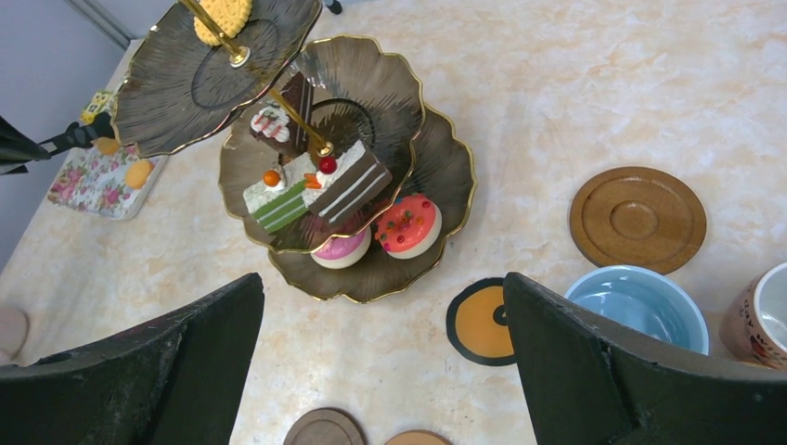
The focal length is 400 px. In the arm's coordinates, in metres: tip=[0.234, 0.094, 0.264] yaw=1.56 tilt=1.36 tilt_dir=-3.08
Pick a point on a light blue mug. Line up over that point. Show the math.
Light blue mug: pixel (629, 294)
Where the gripper would land: (475, 371)
Gap right in the picture ≈ 0.133 m
Gap up in the picture ≈ 0.049 m
Picture right, in the arm's axes = (cos(yaw), sin(yaw)) = (cos(1.56), sin(1.56)) = (0.011, 1.000)
Picture up, in the arm's axes = (-sin(yaw), cos(yaw)) = (-1.000, 0.011)
Move = gap right × picture right + gap up × picture up = 0.133 × (0.011, 1.000) + 0.049 × (-1.000, 0.011) = (-0.048, 0.134) m
Target = tip + move = (0.234, 0.094) + (-0.048, 0.134) = (0.186, 0.228) m
Length of the move = √((-0.048)² + 0.134²) = 0.142 m
Already lined up (within 0.02 m)? 0.142 ≥ 0.02, so no
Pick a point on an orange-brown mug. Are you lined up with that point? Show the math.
Orange-brown mug: pixel (753, 331)
Where the gripper would land: (475, 371)
Gap right in the picture ≈ 0.189 m
Gap up in the picture ≈ 0.008 m
Picture right, in the arm's axes = (cos(yaw), sin(yaw)) = (cos(1.56), sin(1.56)) = (0.011, 1.000)
Picture up, in the arm's axes = (-sin(yaw), cos(yaw)) = (-1.000, 0.011)
Move = gap right × picture right + gap up × picture up = 0.189 × (0.011, 1.000) + 0.008 × (-1.000, 0.011) = (-0.006, 0.189) m
Target = tip + move = (0.234, 0.094) + (-0.006, 0.189) = (0.228, 0.283) m
Length of the move = √((-0.006)² + 0.189²) = 0.189 m
Lined up (within 0.02 m)? 0.189 ≥ 0.02, so no
